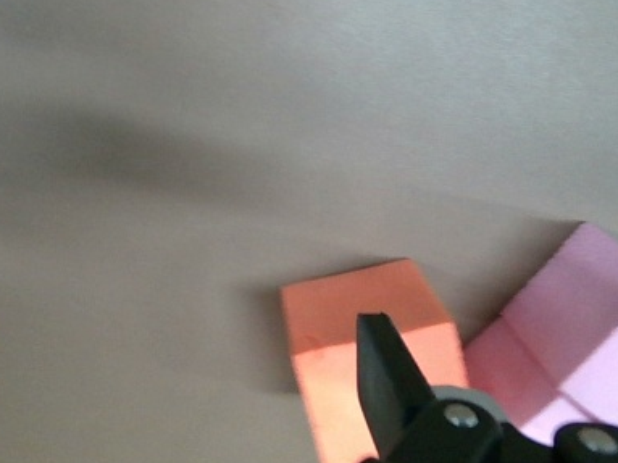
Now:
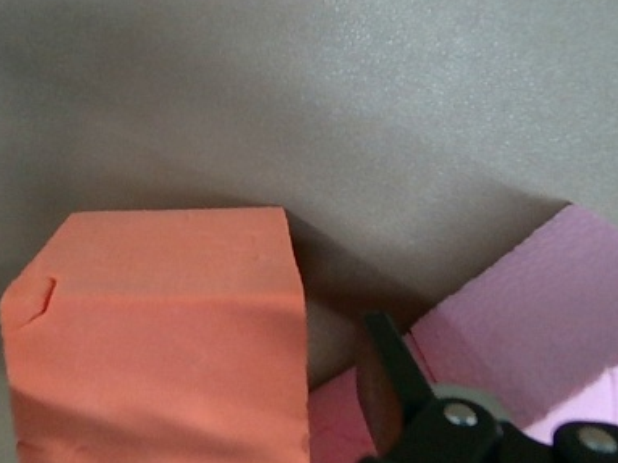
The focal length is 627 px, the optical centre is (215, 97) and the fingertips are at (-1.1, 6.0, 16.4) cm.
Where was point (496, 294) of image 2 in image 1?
[534, 303]
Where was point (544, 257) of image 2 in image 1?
[567, 267]
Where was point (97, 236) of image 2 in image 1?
[308, 301]
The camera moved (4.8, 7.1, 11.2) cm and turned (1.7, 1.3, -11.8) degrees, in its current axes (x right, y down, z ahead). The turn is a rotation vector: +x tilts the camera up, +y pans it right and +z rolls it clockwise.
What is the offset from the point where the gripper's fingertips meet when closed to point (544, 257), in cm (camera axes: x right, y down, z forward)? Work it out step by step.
Same point in image 1: (567, 267)
Lens distortion: small
Without the rotation = (567, 267) rotated by (-1.7, -1.3, 11.8) degrees = (508, 352)
Shift in y = 352 - 257 = 95 px
Pixels from centre = 352 - 97 = 255 px
Depth = (focal length × move down - pixels from centre × move ahead) / shift = (627 × 7.1 - 255 × 11.2) / 95 = (4451.7 - 2856) / 95 = 1595.7 / 95 = 16.8 cm
Right of the camera = (x - centre x) × depth / focal length = (544 - 215) × 16.8 / 627 = 8.8 cm
Down from the camera = (y - centre y) × depth / focal length = (257 - 97) × 16.8 / 627 = 4.3 cm
Offset = (right, down, depth) - fingertips = (8.8, 4.3, 16.8) - (-1.1, 6.0, 16.4) = (9.9, -1.7, 0.4) cm
Between the fingers? no
